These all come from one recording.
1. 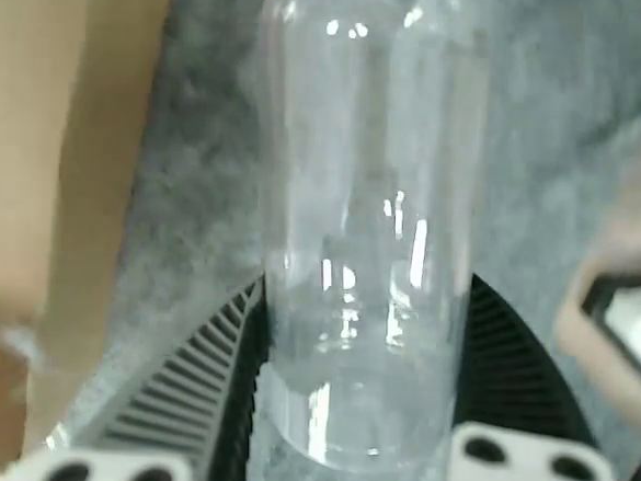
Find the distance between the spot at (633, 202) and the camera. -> around 146 mm
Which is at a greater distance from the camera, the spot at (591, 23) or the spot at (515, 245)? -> the spot at (515, 245)
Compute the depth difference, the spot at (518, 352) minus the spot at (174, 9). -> around -33 mm
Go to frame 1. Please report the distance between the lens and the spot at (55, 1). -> around 141 mm
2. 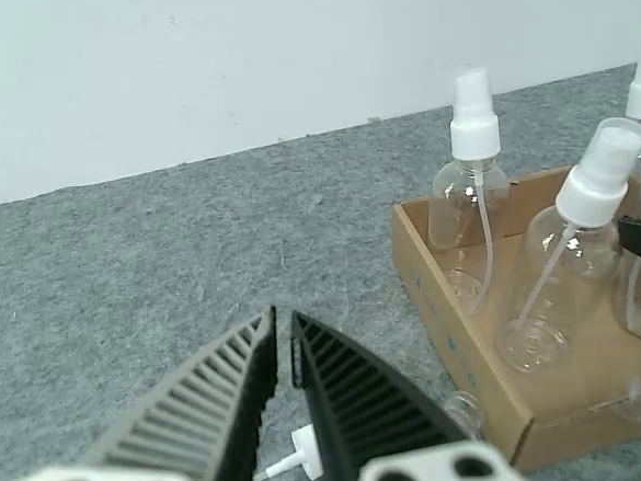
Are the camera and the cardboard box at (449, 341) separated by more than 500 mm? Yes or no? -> no
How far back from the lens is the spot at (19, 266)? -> around 362 mm
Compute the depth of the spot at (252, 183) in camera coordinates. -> around 411 mm
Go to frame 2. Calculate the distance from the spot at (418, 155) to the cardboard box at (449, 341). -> around 205 mm
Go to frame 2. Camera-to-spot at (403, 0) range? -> around 419 mm
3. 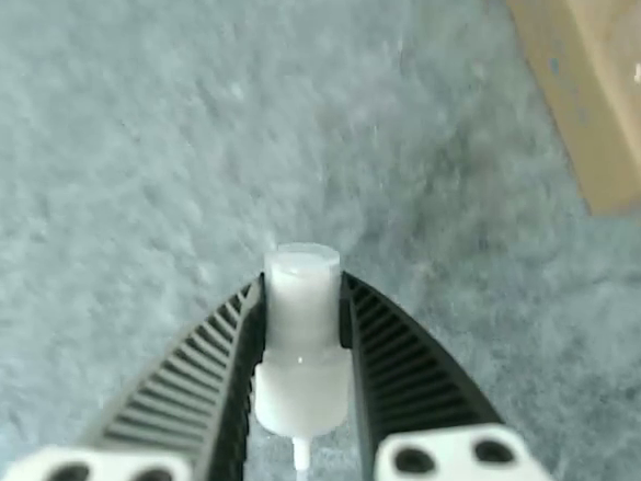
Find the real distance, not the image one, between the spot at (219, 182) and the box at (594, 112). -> around 160 mm
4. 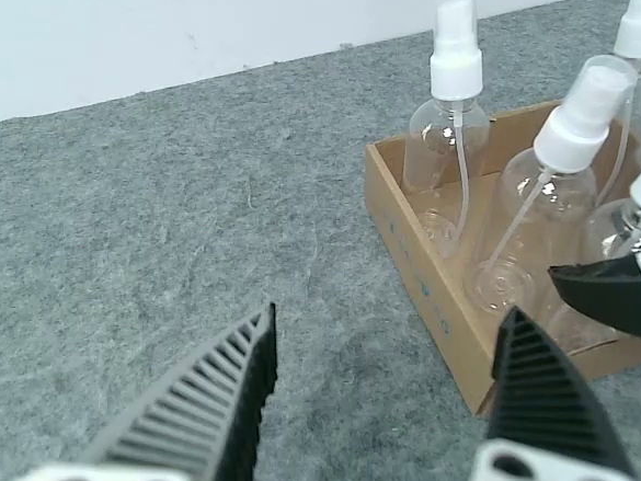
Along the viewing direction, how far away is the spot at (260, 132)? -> around 399 mm
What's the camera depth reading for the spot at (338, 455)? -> around 242 mm
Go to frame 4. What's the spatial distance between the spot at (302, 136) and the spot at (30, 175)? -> around 212 mm
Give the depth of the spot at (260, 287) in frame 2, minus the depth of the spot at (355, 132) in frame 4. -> -68 mm
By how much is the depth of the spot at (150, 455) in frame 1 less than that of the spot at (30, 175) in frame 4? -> 302 mm
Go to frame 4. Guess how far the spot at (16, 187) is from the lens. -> around 378 mm
